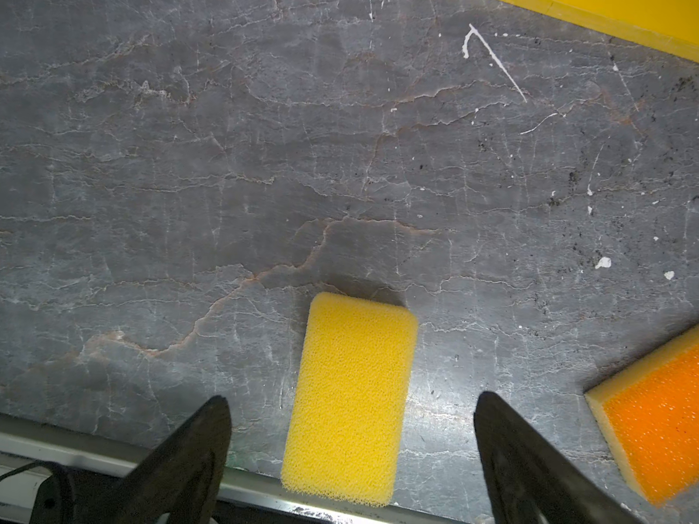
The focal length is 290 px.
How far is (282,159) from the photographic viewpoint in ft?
0.693

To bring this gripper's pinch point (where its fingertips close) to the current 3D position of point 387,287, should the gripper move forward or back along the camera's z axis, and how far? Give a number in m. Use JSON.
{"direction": "forward", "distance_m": 0.116}

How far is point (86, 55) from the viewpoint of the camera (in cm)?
20.8

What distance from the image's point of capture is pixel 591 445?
0.702 feet

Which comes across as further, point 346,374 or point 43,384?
point 43,384

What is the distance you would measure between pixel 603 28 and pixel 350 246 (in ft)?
0.818

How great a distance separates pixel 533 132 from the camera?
216mm

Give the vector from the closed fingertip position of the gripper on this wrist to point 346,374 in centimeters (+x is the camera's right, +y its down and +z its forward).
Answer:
(-0.2, 1.8, 8.8)

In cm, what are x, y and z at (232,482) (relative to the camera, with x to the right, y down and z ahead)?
(-7.9, 13.9, 20.6)

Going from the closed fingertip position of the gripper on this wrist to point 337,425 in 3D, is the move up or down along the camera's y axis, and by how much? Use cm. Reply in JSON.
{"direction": "down", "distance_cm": 4.7}

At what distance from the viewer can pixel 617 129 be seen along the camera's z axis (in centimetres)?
21.8

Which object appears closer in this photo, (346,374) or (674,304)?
(346,374)

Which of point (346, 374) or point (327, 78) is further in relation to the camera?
point (327, 78)

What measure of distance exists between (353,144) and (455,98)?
84mm

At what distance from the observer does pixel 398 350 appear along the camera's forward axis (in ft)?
0.610

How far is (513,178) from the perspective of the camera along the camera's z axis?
21.6cm

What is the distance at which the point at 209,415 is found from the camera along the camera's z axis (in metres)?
0.087

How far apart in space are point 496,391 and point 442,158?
16.3 centimetres

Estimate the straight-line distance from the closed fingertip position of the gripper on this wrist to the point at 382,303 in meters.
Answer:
0.120

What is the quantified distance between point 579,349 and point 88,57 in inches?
16.02

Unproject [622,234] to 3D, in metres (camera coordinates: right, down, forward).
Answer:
(0.206, -0.020, 0.217)

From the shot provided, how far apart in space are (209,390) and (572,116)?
327 millimetres

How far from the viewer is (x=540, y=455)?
0.069 m

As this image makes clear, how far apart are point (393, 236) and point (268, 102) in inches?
5.08

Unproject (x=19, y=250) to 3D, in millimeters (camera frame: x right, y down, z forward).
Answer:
(-229, -8, 206)
